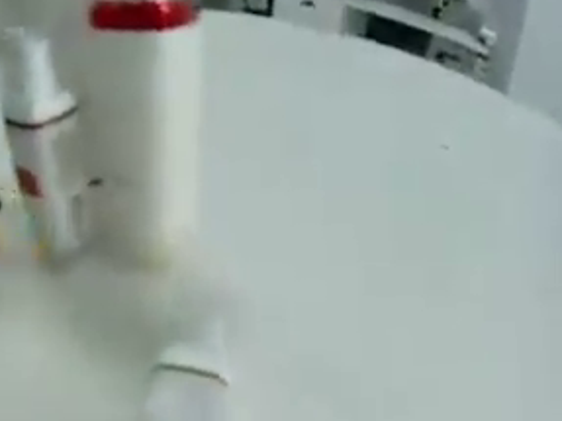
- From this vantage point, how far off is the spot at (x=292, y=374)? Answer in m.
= 0.172
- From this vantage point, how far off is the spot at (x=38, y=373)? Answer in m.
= 0.141
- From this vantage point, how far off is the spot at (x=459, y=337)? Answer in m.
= 0.215
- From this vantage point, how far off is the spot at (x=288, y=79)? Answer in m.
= 0.546
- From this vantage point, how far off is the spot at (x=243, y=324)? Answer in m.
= 0.190
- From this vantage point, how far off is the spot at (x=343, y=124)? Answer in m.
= 0.438
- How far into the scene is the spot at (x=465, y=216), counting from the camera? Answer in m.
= 0.333
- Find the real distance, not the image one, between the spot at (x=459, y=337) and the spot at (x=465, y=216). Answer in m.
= 0.146
